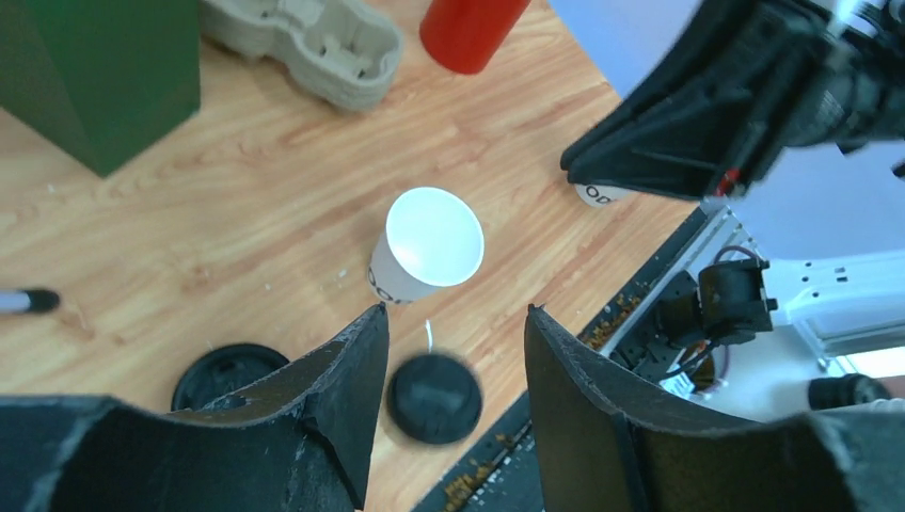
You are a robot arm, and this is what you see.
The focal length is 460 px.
Identify the one nearer the gripper fingertips: the white cup located at x=428, y=251 or the black lid located at x=231, y=367.
The white cup
